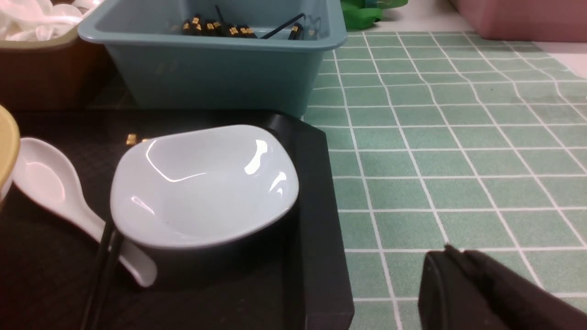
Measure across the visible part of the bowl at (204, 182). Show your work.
True span ≈ 12.8 cm
Edge pixels: (110, 203), (296, 172)
Apparent span = √((296 − 110)² + (203 − 172)²) = 189 px
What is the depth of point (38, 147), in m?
0.325
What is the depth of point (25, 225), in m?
0.305
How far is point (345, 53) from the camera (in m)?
0.561
